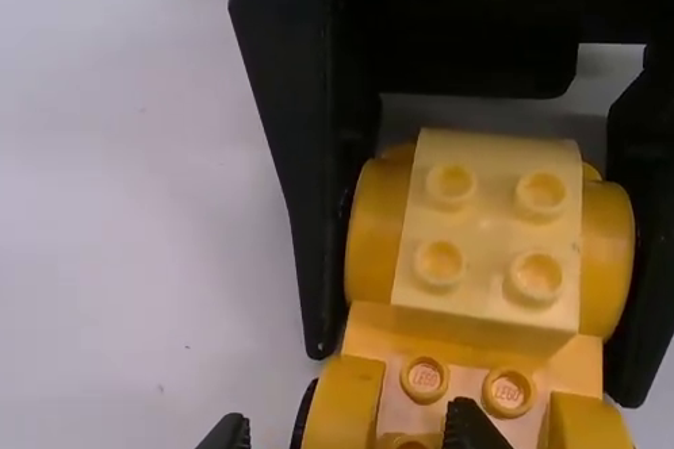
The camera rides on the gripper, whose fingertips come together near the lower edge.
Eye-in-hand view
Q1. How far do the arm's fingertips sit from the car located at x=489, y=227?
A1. 4.8 cm

